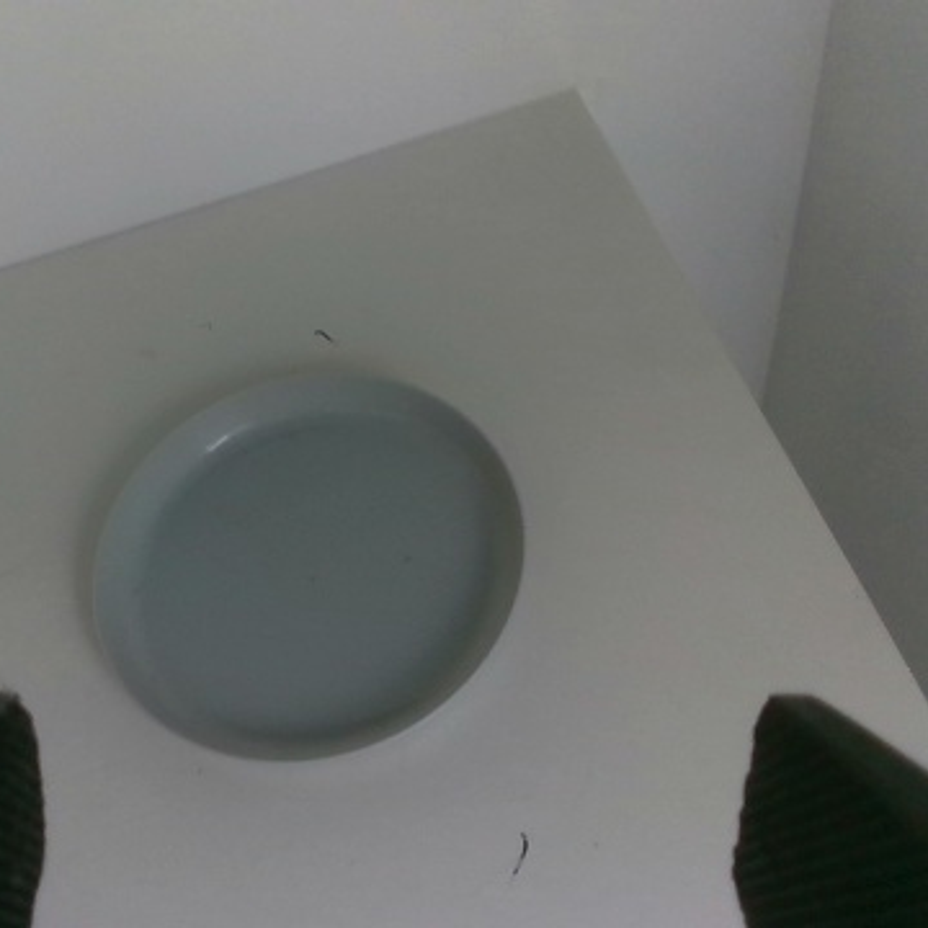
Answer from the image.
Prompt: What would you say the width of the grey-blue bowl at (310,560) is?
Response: That'd be about 18.2 cm.

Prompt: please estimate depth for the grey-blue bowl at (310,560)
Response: 50.1 cm or so.

